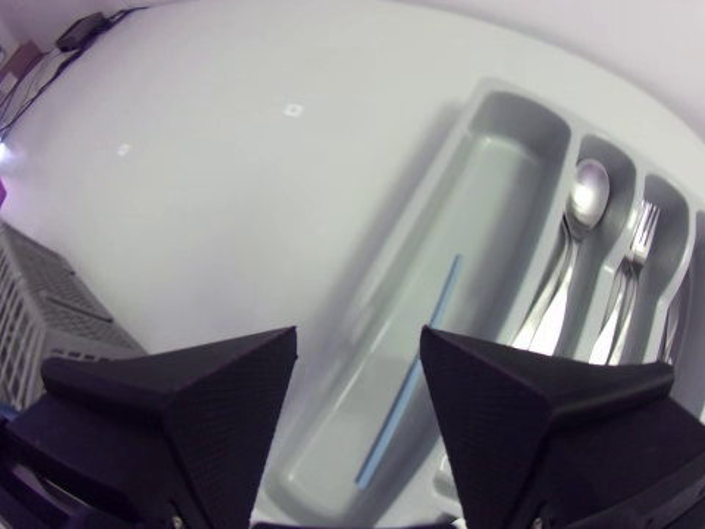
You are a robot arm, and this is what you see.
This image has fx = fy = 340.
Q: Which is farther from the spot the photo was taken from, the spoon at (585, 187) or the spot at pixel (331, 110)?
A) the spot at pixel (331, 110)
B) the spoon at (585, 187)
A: A
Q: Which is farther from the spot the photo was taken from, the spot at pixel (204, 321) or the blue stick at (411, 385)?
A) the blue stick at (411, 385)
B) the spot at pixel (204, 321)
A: B
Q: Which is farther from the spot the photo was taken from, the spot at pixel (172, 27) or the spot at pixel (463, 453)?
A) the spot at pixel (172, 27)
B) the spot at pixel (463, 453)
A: A
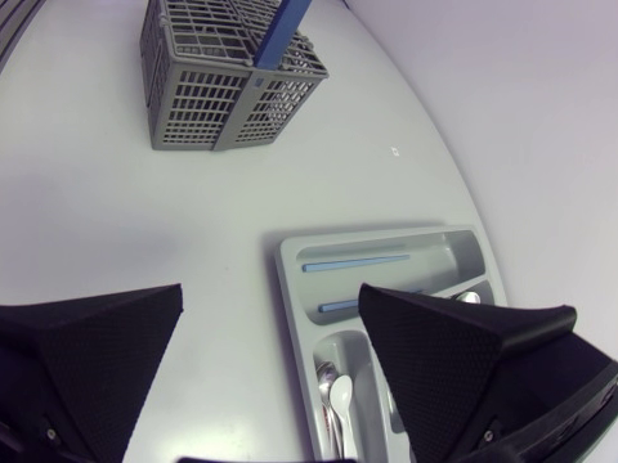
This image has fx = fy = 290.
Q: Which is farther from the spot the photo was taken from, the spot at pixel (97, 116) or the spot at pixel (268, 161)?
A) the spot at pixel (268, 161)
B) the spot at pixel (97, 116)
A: A
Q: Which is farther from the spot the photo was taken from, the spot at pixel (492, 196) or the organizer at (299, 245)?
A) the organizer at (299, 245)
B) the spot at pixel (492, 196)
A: B
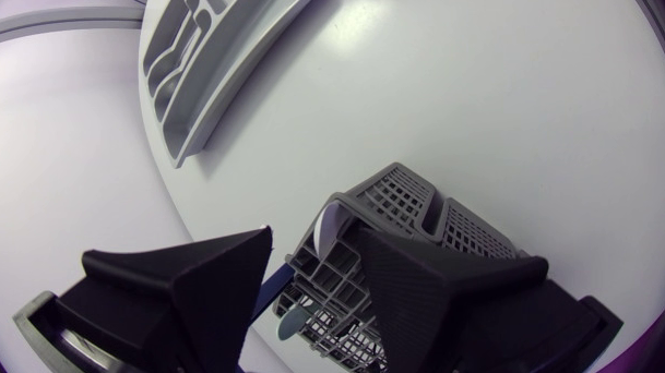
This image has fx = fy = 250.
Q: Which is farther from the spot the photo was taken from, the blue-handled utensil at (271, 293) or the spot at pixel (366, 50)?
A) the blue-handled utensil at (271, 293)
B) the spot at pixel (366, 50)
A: B
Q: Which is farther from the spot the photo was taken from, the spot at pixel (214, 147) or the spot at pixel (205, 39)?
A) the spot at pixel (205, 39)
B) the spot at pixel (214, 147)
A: B
